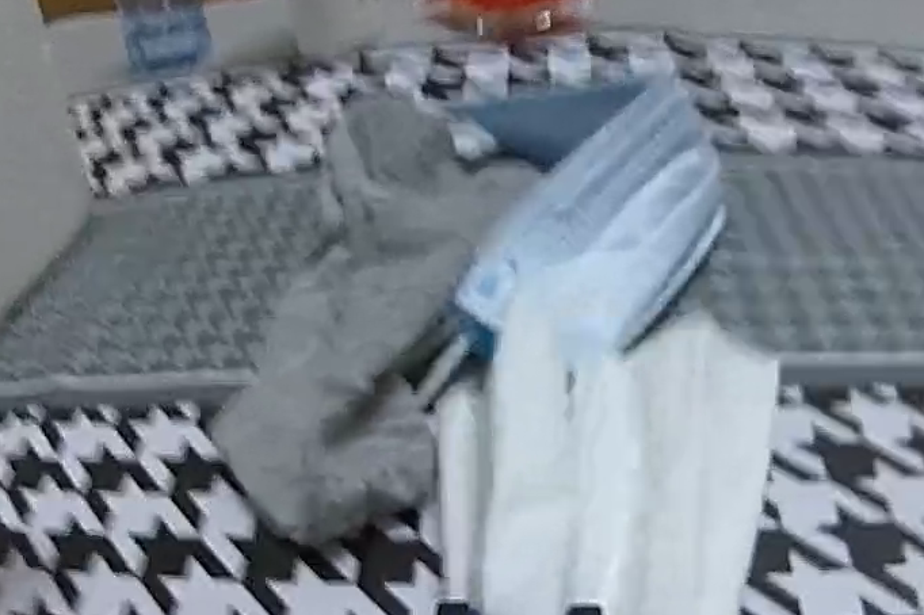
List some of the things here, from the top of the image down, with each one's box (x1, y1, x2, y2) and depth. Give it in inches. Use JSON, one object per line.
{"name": "blue face mask", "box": [455, 84, 725, 362], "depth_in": 8.1}
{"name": "gray cloth", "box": [213, 98, 537, 543], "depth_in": 6.3}

